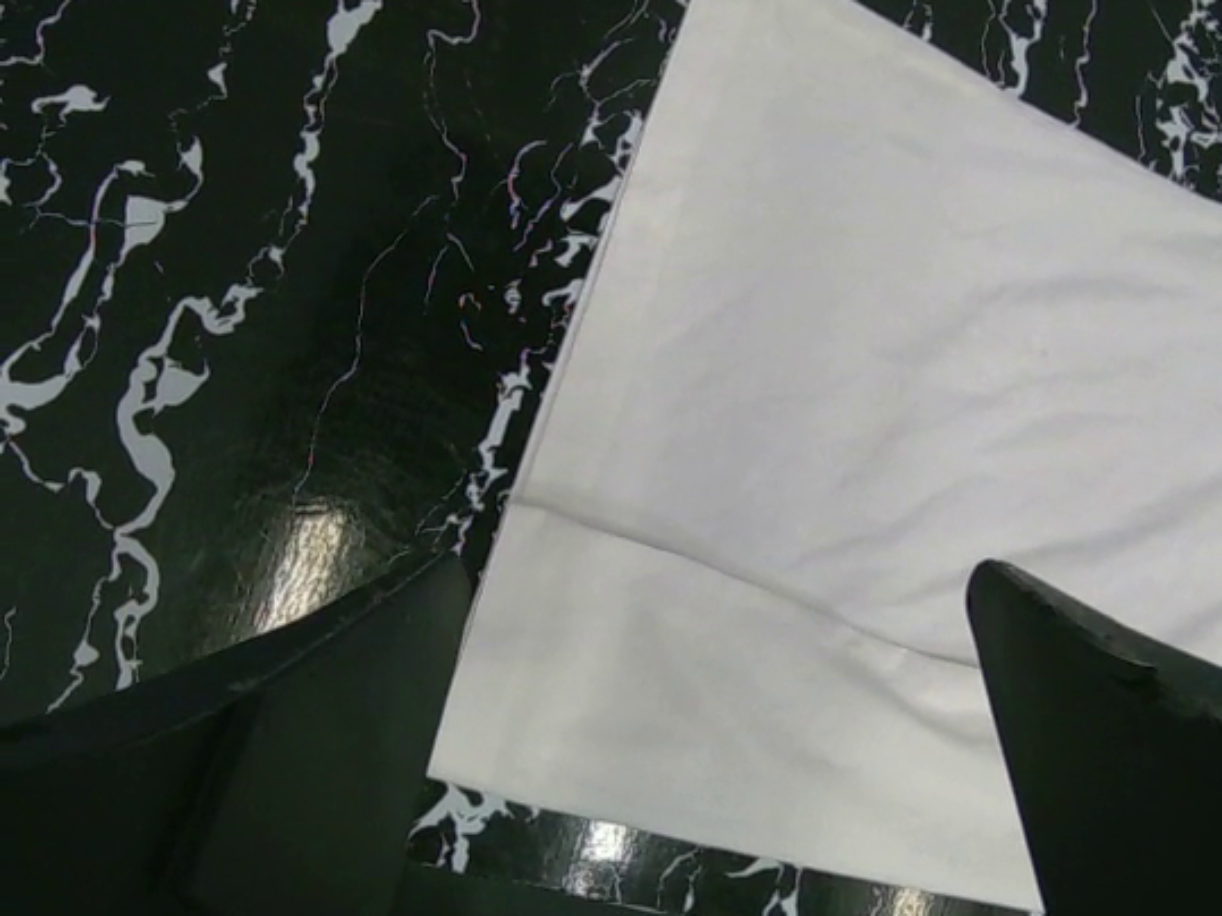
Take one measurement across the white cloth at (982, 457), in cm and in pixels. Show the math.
Physical size ≈ 36.4 cm
Opposite edges: (832, 868), (1097, 146)
Size in the image = √((1097 - 832)² + (868 - 146)²) = 769 px
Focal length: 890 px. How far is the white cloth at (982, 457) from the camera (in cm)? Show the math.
Depth = focal length · physical size / size in the image = 890 · 36.4 / 769 = 42.1 cm
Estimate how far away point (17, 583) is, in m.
0.298
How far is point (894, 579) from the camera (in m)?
0.388
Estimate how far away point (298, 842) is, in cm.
9.1
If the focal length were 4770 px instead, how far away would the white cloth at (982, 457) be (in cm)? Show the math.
Depth = focal length · physical size / size in the image = 4770 · 36.4 / 769 = 225.8 cm
